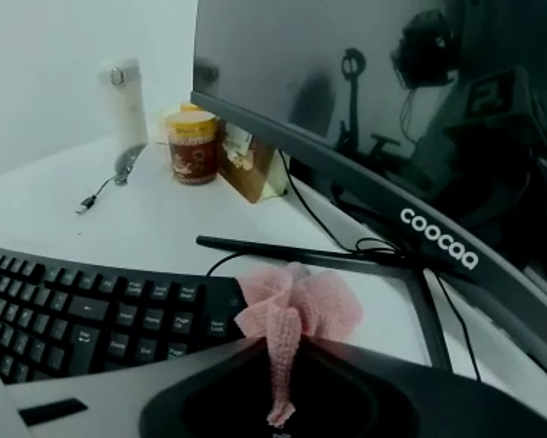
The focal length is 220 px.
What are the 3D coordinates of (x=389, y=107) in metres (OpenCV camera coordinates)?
(0.056, -0.055, 0.093)

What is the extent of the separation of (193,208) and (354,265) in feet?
0.651

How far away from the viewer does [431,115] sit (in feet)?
0.259

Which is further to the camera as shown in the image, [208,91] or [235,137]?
[235,137]

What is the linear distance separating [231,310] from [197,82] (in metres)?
0.258

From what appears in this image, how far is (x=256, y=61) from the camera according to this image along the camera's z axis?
151mm

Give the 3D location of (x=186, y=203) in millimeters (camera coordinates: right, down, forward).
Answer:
(-112, -20, 271)

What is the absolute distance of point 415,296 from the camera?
0.165m

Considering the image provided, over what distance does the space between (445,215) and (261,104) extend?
0.148 meters

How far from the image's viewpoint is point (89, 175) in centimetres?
31.0

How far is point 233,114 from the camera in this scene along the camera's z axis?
0.636 ft

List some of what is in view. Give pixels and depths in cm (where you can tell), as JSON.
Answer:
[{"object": "dark monitor", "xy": [422, 82], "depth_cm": 7.7}, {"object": "keyboard", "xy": [64, 304]}, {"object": "cloth", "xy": [295, 304]}]

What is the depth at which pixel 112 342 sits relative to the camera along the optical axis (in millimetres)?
105

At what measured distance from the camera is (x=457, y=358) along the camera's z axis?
0.443 feet

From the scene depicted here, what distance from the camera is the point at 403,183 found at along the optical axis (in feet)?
0.320

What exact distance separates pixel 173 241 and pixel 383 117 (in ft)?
0.708

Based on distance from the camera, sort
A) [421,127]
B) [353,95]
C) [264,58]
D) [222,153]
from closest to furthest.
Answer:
[421,127] → [353,95] → [264,58] → [222,153]
